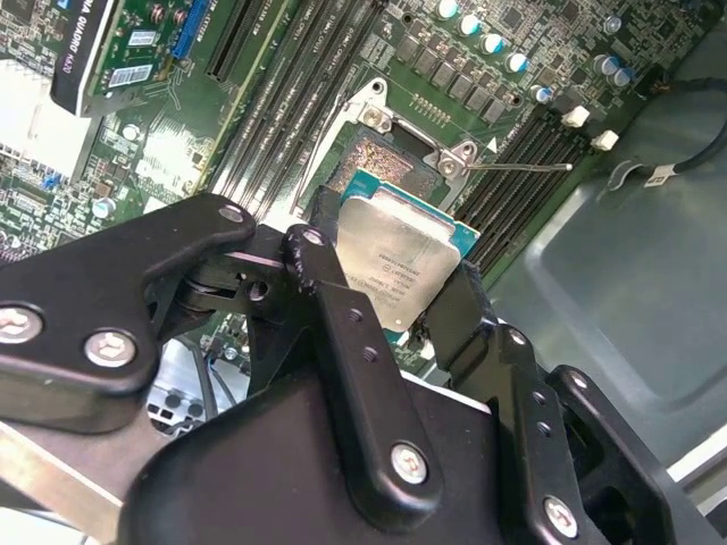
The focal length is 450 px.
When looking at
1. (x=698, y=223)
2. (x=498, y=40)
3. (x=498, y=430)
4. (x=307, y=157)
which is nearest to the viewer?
(x=498, y=430)

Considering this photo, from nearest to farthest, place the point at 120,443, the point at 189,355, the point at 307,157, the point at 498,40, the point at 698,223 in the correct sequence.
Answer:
1. the point at 120,443
2. the point at 698,223
3. the point at 498,40
4. the point at 307,157
5. the point at 189,355

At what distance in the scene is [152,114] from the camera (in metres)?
0.222

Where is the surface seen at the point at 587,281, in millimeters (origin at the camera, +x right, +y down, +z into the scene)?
(107, 5, 212)

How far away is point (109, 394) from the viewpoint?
0.057 m

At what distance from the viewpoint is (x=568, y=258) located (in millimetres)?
233

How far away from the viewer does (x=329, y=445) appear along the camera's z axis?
0.066 m

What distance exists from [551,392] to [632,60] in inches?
7.81

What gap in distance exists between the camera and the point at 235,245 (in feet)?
0.335

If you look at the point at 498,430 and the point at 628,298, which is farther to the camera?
the point at 628,298

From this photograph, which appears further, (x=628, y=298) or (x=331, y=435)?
(x=628, y=298)

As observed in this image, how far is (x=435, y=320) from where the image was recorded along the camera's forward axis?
5.70 inches

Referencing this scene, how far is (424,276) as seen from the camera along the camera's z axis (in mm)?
143

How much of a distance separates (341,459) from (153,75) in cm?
19.3

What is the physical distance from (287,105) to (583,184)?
16.3 cm

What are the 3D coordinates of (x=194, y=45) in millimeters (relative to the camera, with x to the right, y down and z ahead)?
(-79, -105, 209)

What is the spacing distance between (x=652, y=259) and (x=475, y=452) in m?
0.152

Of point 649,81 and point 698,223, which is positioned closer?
point 698,223

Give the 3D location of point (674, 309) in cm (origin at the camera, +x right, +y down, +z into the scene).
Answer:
(11.7, 1.5, 16.6)

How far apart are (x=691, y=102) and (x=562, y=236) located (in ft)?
0.271

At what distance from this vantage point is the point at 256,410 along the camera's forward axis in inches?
2.61

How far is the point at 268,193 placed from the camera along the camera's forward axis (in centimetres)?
24.1

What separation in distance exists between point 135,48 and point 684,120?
0.763 feet
